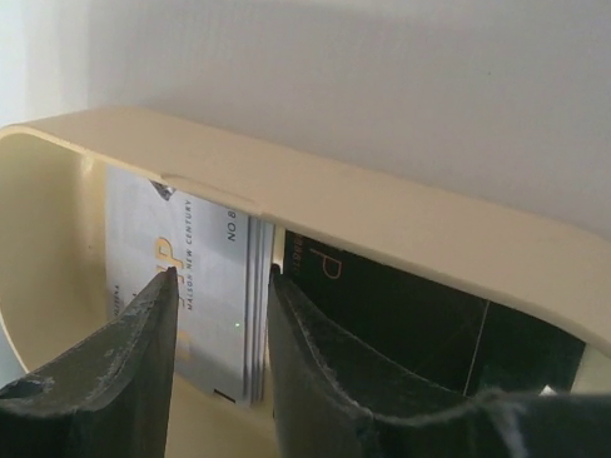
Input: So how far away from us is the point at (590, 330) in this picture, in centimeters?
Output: 7.9 cm
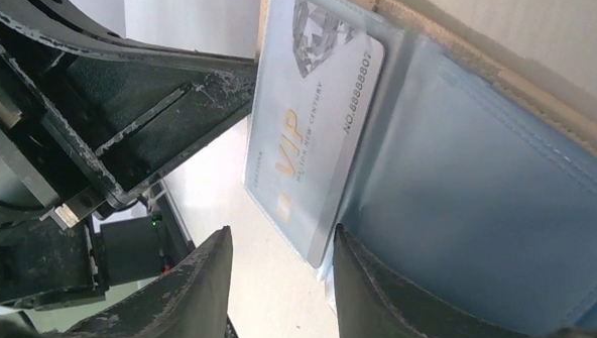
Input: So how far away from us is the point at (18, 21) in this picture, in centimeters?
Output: 15.9 cm
